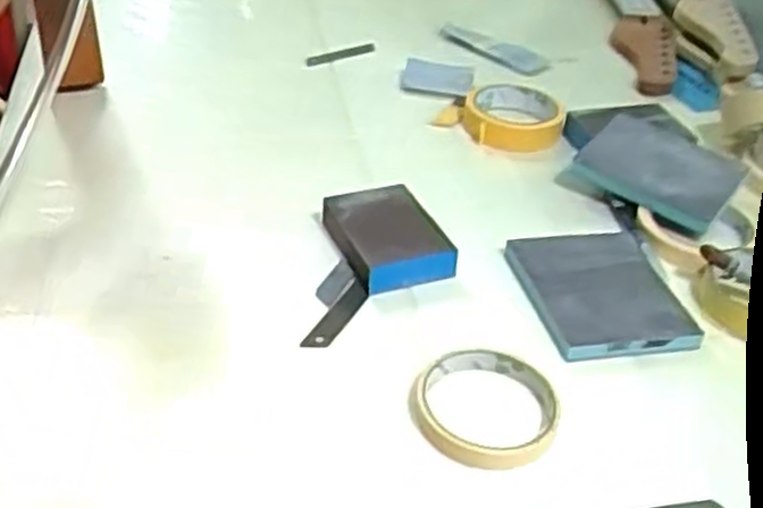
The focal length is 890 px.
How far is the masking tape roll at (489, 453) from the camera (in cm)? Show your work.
Edges: (409, 408), (559, 408)
True span ≈ 9.1 cm
Span in the image = 559 − 409 = 150 px
Depth = focal length × true span / span in the image = 890 × 9.1 / 150 = 54.0 cm
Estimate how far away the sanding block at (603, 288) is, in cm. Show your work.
Edges: (507, 243), (700, 344)
True span ≈ 15.2 cm
Span in the image = √((700 − 507)² + (344 − 243)²) = 218 px
Depth = focal length × true span / span in the image = 890 × 15.2 / 218 = 62.1 cm
